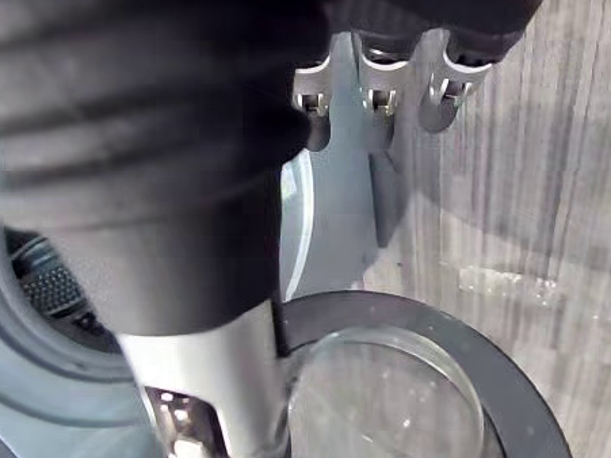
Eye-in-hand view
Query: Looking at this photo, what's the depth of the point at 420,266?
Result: It's 736 mm away.
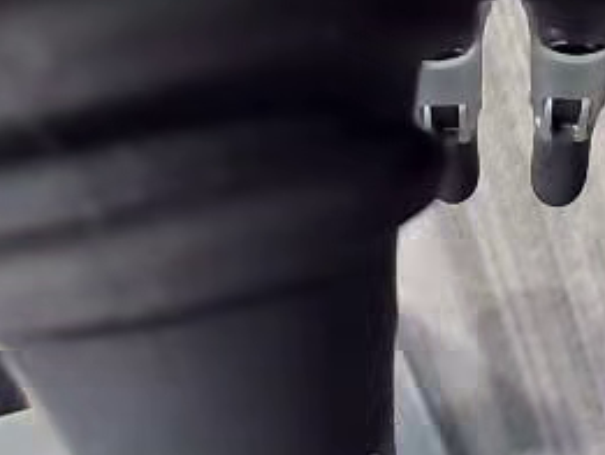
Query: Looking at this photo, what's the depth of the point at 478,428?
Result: It's 513 mm away.
